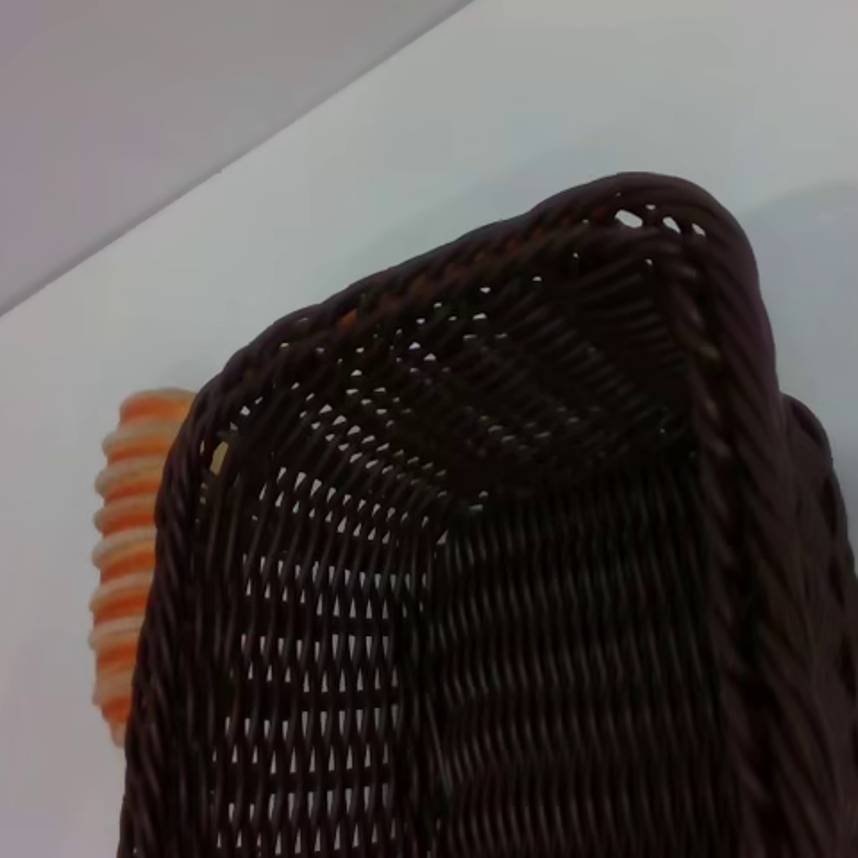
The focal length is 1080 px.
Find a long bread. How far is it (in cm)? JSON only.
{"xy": [136, 538], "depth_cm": 41.9}
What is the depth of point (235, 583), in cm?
30.5
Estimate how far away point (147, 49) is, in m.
0.45
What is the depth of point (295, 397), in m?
0.29
